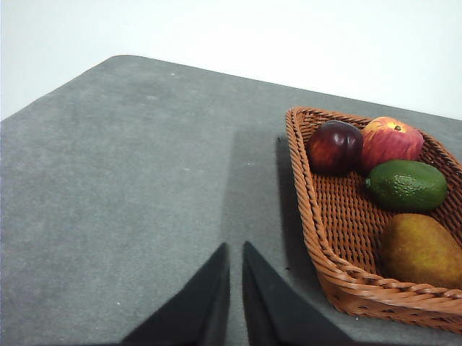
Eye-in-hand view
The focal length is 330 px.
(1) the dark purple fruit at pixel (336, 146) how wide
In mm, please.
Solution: ~60 mm
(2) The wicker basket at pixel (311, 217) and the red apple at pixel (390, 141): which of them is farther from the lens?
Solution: the red apple
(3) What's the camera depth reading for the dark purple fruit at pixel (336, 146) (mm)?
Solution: ~365 mm
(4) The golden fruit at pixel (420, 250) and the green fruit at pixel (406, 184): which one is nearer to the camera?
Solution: the golden fruit
